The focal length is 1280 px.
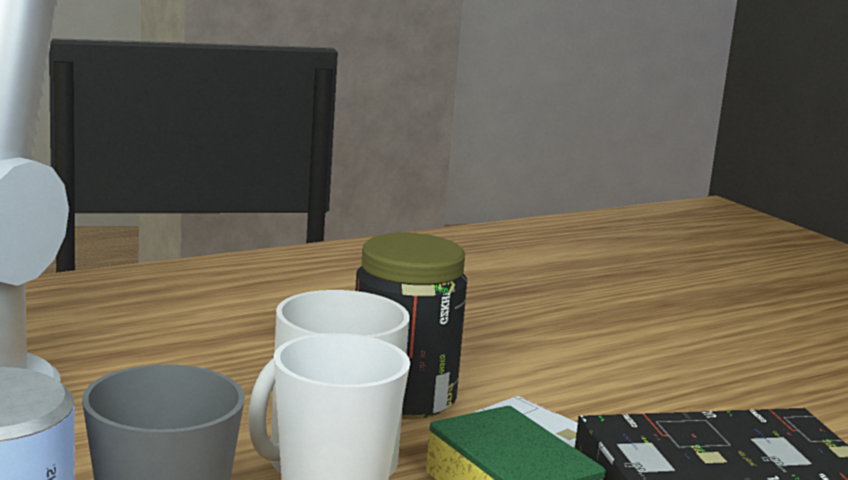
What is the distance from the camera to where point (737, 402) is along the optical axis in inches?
35.91

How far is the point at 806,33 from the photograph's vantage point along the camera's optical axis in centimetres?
133.3

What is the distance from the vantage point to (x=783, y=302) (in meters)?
1.127

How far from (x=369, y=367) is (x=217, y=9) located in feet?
7.419

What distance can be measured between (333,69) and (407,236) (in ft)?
3.664

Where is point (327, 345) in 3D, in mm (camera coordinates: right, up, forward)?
(-52, -57, 691)

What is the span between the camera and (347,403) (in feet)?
2.073

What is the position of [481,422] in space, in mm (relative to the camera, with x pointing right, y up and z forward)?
(35, -110, 770)

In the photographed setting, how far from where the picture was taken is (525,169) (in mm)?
4061

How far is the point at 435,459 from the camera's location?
30.06 inches

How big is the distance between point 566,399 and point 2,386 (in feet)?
1.391

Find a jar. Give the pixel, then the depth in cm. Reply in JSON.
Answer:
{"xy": [430, 306], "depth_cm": 81.7}

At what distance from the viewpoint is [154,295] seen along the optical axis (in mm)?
1028

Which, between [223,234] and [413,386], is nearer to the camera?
[413,386]

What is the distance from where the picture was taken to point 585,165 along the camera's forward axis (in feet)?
13.486

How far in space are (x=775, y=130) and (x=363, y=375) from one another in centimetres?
82.4

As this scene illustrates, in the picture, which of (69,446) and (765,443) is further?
(765,443)

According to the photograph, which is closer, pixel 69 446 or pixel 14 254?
pixel 69 446
